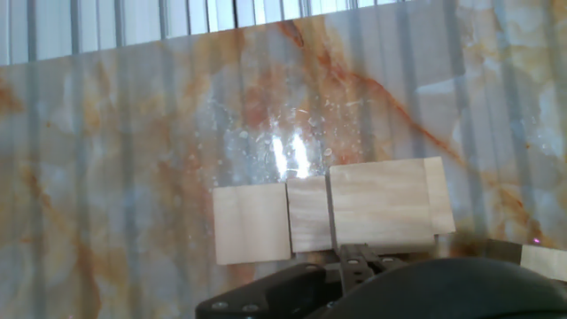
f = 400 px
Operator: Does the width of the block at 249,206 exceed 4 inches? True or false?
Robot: False.
